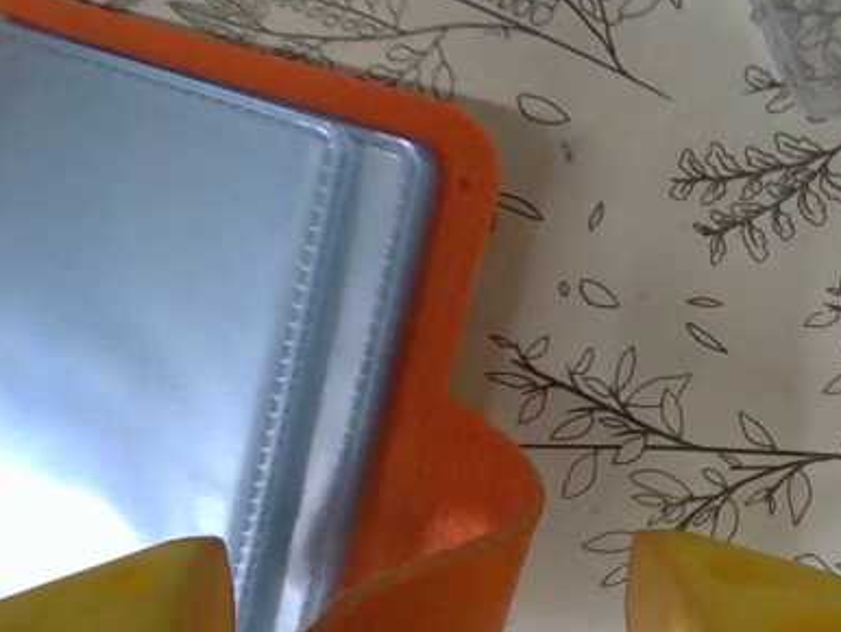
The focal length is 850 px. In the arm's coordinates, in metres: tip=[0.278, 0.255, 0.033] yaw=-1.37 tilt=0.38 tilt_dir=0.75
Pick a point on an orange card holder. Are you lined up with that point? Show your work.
Orange card holder: at (449, 504)
Spot straight below the gripper: (431, 576)
Error right in the image ≈ 0.000 m
Error up in the image ≈ 0.003 m
Image right, in the arm's axes = (cos(yaw), sin(yaw)) = (cos(-1.37), sin(-1.37)) = (0.199, -0.980)
Image up, in the arm's axes = (-sin(yaw), cos(yaw)) = (0.980, 0.199)
Move = error right × image right + error up × image up = 0.000 × (0.199, -0.980) + 0.003 × (0.980, 0.199) = (0.003, 0.001) m
Goal = tip + move = (0.278, 0.255) + (0.003, 0.001) = (0.281, 0.256) m
Distance to move = √(0.003² + 0.001²) = 0.003 m
Lined up (within 0.02 m)? 0.003 < 0.02, so yes
